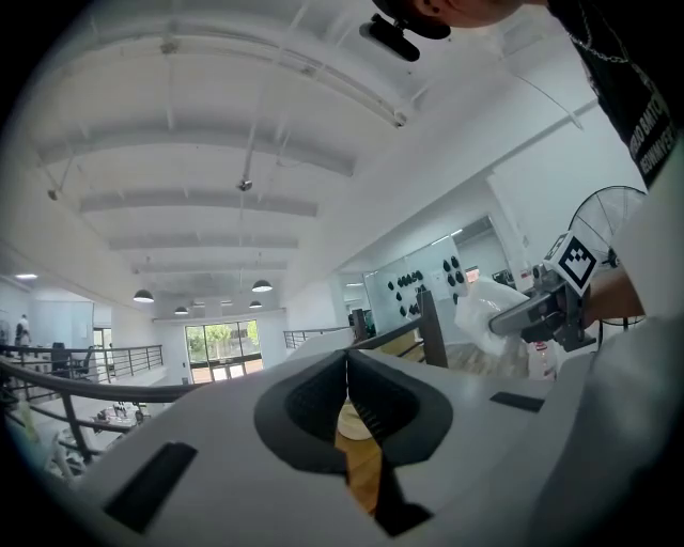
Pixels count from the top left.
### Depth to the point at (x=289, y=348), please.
6.50 metres

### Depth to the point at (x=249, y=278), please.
5.66 metres

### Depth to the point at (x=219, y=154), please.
1.67 metres

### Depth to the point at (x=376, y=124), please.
1.78 metres

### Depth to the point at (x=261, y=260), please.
5.06 metres

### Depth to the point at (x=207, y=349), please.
5.09 metres

